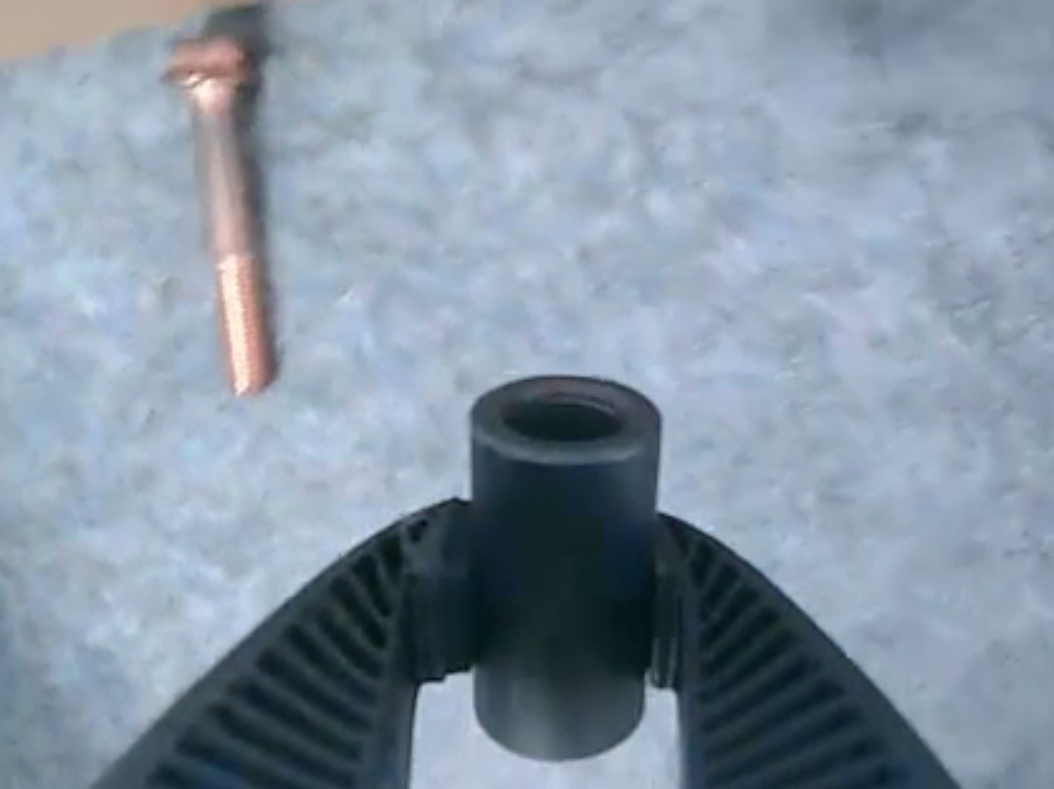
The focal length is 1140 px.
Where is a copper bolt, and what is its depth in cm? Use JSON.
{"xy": [213, 74], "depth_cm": 23.7}
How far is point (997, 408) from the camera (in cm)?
23.4
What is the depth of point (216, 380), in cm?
25.8
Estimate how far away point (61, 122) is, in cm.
25.5
